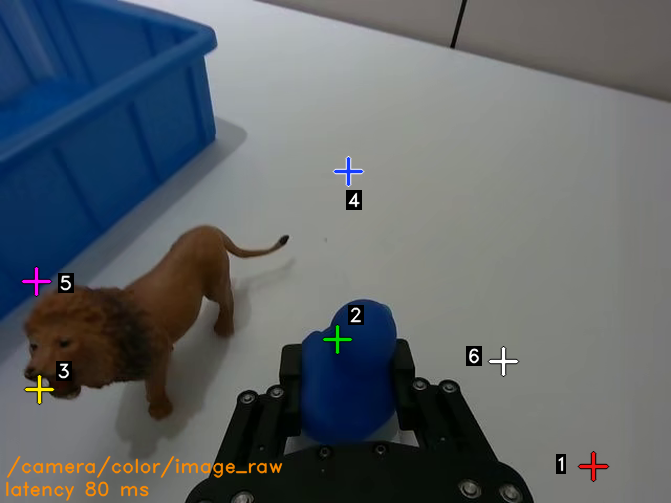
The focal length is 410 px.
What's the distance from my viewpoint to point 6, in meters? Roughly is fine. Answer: 0.19 m
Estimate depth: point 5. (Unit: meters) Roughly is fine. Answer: 0.20 m
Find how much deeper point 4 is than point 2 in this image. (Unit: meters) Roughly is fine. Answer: 0.13 m
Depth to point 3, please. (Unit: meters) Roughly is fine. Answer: 0.17 m
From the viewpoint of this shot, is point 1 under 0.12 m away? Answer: no
